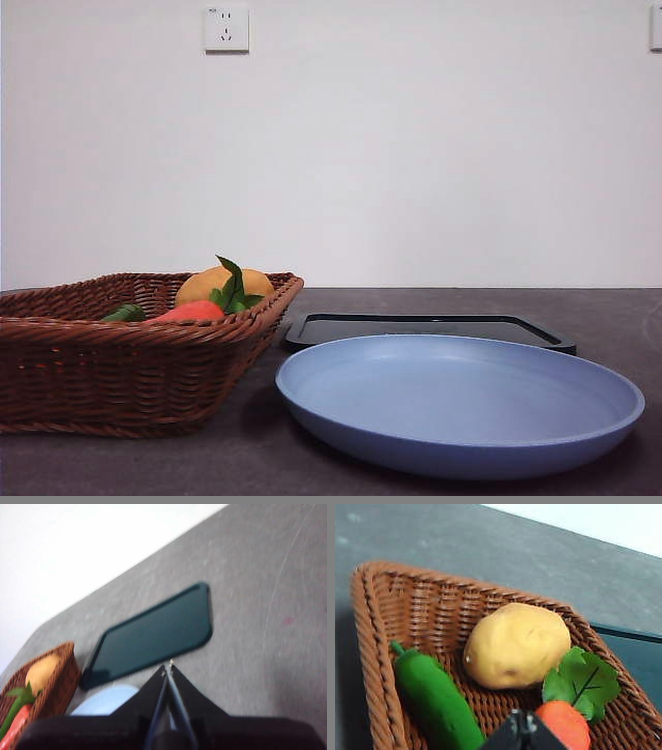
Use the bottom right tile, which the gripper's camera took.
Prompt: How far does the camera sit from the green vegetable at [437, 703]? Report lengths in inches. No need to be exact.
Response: 11

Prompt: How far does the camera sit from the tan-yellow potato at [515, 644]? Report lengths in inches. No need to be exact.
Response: 13

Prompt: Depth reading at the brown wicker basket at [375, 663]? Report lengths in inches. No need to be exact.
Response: 10

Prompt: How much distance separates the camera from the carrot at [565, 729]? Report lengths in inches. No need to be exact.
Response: 11

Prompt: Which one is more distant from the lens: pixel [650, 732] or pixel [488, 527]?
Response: pixel [488, 527]

